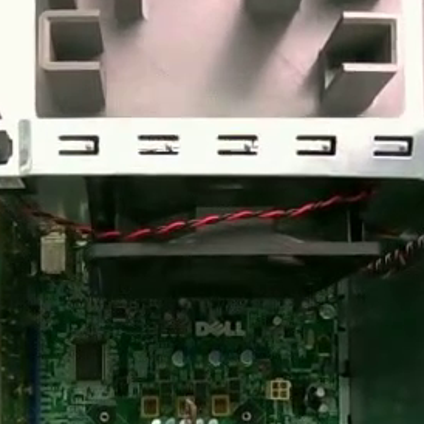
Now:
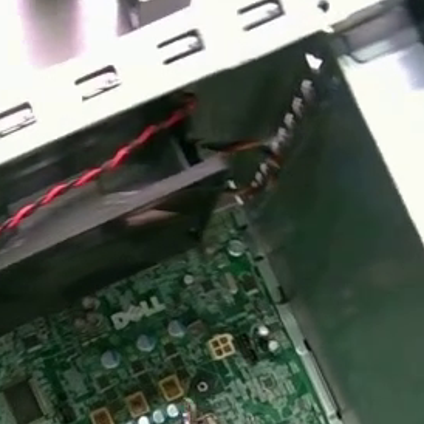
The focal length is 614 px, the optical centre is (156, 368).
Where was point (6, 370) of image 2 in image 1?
[87, 327]
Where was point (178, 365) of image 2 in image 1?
[234, 389]
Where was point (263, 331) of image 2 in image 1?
[320, 393]
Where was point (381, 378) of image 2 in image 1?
out of view
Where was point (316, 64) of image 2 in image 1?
out of view
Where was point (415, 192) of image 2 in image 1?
out of view
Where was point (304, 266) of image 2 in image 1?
[382, 354]
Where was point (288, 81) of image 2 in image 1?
out of view
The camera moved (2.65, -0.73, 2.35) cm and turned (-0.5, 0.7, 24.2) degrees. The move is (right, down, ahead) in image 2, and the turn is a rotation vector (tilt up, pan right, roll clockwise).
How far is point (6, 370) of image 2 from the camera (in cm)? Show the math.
In image 1: (87, 327)
Lens distortion: small
With the camera's turn undone = (87, 327) rotated by (0.5, -0.7, -24.2) degrees = (68, 355)
Disparity in x = 68 - 6 = 62 px
Pixels from centre = 68 - 156 = -88 px
Depth = (focal length * move right - pixels from centre * move ahead) / disparity = (614 * 2.65 - (-88) * 2.35) / 62 = (1627.1 - (-206.8)) / 62 = 1833.9 / 62 = 29.6 cm
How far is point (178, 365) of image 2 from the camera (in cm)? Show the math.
In image 1: (234, 389)
Lens distortion: small
With the camera's turn undone = (234, 389) rotated by (0.5, -0.7, -24.2) degrees = (227, 352)
Disparity in x = 227 - 178 = 49 px
Pixels from centre = 227 - 156 = 71 px
Depth = (focal length * move right - pixels from centre * move ahead) / disparity = (614 * 2.65 - 71 * 2.35) / 49 = (1627.1 - 166.85) / 49 = 1460.25 / 49 = 29.8 cm
